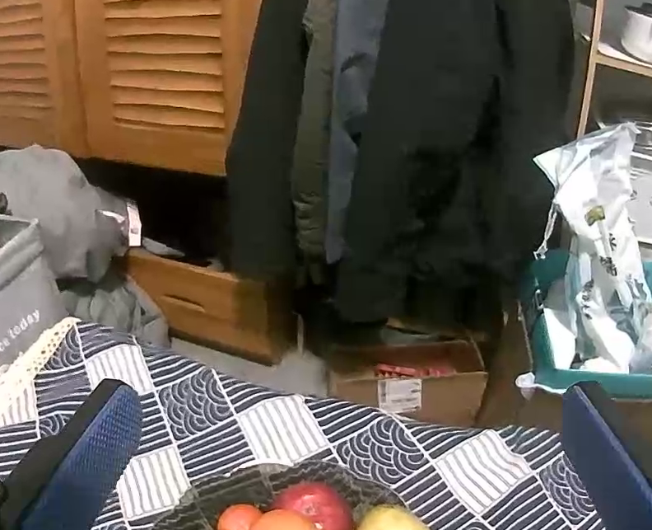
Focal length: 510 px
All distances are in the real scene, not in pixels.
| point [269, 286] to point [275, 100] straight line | 15.2 inches |
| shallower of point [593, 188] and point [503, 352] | Point [593, 188] |
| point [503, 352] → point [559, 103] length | 16.3 inches |
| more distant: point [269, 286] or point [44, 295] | Point [269, 286] |
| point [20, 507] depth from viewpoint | 2.7 inches |
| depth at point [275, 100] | 26.0 inches |
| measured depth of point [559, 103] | 25.7 inches |
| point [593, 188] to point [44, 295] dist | 28.8 inches |
